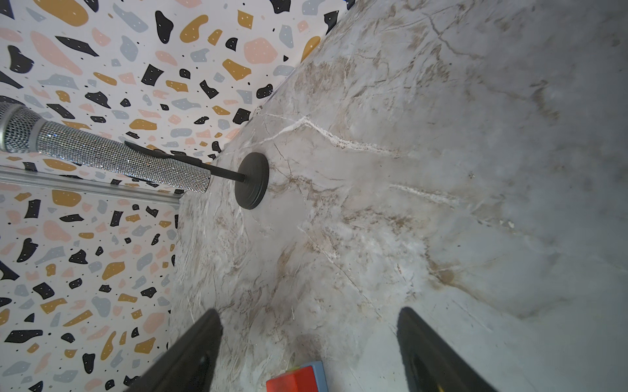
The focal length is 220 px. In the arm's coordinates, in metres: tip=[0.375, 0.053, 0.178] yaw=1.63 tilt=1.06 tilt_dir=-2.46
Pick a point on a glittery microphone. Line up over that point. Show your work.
Glittery microphone: at (111, 157)
Spot straight below the gripper: (433, 293)
Gap right in the picture ~ -0.284 m
Gap up in the picture ~ 0.150 m
Picture right, in the arm's axes = (cos(yaw), sin(yaw)) = (cos(1.63), sin(1.63)) = (-0.059, 0.998)
Picture up, in the arm's axes = (-sin(yaw), cos(yaw)) = (-0.998, -0.059)
Move = gap right * picture right + gap up * picture up = -0.284 * (-0.059, 0.998) + 0.150 * (-0.998, -0.059) = (-0.133, -0.292) m
Target = tip + move = (0.375, 0.053) + (-0.133, -0.292) = (0.242, -0.239) m
Distance to move = sqrt((-0.133)**2 + (-0.292)**2) = 0.321 m
Lined up already (within 0.02 m)? 0.321 >= 0.02, so no
